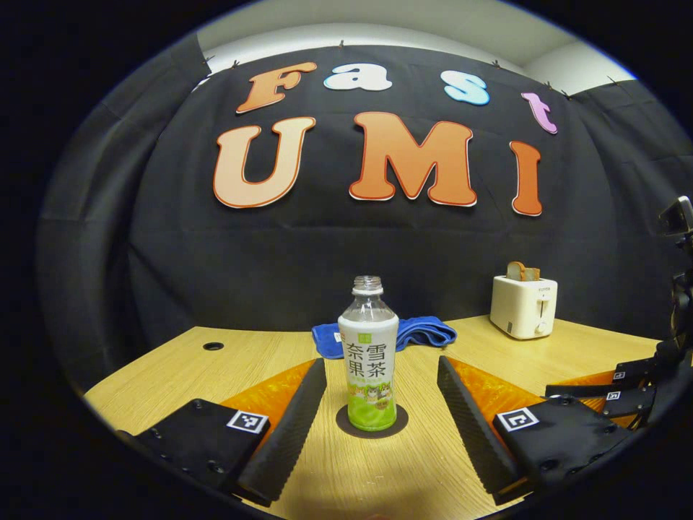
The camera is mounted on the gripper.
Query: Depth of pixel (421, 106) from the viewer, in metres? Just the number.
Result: 0.541
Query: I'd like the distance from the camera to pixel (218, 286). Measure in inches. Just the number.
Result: 22.2
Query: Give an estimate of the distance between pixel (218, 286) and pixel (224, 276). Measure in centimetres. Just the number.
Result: 3.7
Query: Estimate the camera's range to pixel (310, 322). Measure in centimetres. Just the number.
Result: 59.2
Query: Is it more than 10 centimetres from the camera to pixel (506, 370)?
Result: yes
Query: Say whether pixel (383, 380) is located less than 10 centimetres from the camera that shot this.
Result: no
